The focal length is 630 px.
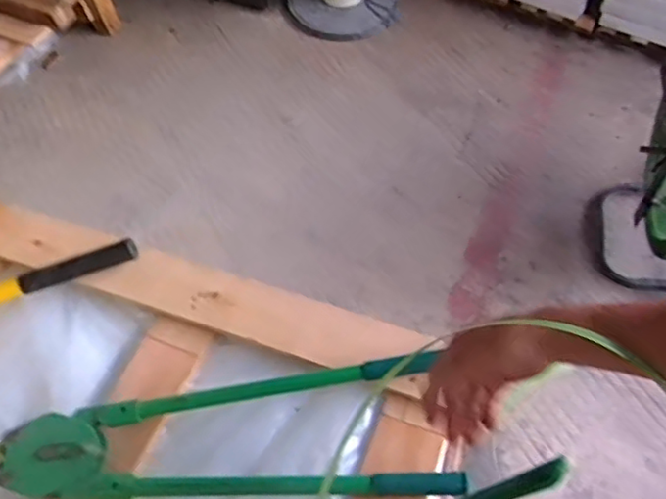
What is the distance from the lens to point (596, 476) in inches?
60.50

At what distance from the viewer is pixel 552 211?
6.501 ft

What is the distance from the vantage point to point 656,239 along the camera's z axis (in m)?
1.53

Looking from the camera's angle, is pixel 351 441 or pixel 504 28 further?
pixel 504 28

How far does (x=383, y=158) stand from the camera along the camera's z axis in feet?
6.98

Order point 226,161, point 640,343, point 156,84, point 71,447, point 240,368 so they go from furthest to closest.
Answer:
point 156,84
point 226,161
point 240,368
point 71,447
point 640,343

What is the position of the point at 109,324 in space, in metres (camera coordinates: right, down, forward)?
(-0.291, 0.098, 0.873)

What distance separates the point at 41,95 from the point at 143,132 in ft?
1.57

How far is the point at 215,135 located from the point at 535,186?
107.6 centimetres

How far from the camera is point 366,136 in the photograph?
7.134 ft

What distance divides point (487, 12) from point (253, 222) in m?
1.41

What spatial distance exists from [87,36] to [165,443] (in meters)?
2.10

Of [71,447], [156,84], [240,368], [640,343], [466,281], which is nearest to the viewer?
[640,343]

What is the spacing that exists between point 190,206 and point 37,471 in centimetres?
127.5

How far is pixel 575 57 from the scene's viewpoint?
2.35 meters

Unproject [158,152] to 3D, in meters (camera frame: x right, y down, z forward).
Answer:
(-0.553, -0.314, 2.076)

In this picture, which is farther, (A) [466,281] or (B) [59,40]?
(B) [59,40]

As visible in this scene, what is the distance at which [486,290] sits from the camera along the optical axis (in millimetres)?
1784

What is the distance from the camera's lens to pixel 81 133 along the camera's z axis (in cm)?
219.2

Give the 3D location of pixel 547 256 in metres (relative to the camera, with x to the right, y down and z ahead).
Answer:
(0.660, 0.021, 1.880)

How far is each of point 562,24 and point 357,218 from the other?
1222 millimetres

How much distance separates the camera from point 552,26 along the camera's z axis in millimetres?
2407

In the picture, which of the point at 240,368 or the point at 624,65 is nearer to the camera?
the point at 240,368
